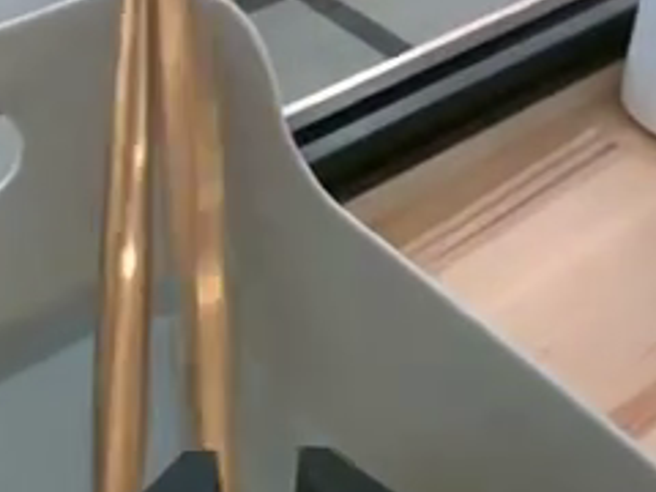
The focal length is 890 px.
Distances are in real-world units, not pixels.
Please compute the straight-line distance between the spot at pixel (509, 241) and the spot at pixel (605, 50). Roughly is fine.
0.09 m
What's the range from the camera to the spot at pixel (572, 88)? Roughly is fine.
0.29 m
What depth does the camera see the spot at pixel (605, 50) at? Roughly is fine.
0.29 m
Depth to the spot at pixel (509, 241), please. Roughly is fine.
0.24 m
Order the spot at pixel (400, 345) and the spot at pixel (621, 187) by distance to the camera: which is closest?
the spot at pixel (400, 345)
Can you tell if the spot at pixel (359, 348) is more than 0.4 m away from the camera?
no
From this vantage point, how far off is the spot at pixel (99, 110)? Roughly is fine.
0.17 m
